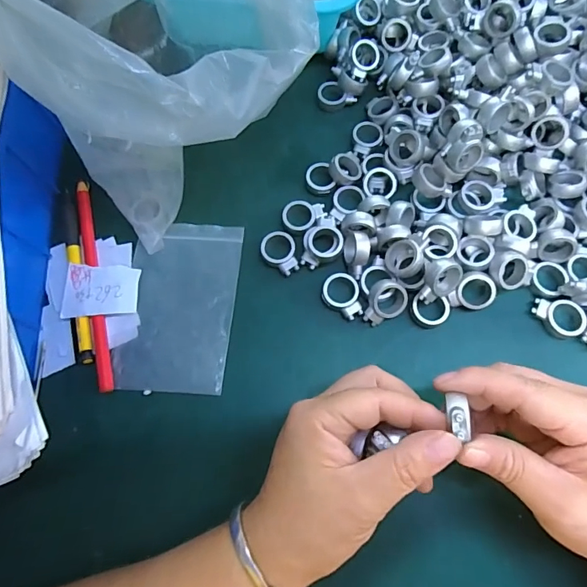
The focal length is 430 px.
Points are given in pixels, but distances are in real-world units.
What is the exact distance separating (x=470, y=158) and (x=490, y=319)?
120 millimetres

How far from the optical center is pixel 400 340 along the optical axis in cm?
30.1

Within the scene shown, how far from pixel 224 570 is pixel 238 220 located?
222 millimetres

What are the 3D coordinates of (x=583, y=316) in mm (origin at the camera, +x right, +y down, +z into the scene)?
(201, 15, 290)

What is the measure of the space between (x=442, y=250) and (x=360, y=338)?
89mm

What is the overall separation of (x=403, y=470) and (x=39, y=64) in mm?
266

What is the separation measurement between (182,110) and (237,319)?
15.0cm

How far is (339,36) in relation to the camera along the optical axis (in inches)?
13.89

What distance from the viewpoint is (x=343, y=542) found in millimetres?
201

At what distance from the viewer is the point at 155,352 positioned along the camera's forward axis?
0.990 feet

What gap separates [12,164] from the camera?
0.28m

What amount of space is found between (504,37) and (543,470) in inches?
11.94

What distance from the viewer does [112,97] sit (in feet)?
0.71

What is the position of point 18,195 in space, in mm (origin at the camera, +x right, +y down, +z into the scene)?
(-184, -67, 290)

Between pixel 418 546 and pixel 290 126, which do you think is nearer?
pixel 418 546

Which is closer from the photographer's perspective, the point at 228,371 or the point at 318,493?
the point at 318,493

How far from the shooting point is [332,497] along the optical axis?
0.20 metres

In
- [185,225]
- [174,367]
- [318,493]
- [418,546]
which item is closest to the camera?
[318,493]

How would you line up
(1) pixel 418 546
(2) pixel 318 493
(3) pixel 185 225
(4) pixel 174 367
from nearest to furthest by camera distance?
(2) pixel 318 493, (1) pixel 418 546, (4) pixel 174 367, (3) pixel 185 225

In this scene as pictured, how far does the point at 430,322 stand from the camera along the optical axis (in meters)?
0.29

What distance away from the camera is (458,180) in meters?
0.31

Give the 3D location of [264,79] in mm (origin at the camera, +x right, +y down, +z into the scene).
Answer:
(-18, -134, 255)

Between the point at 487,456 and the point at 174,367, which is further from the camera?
the point at 174,367
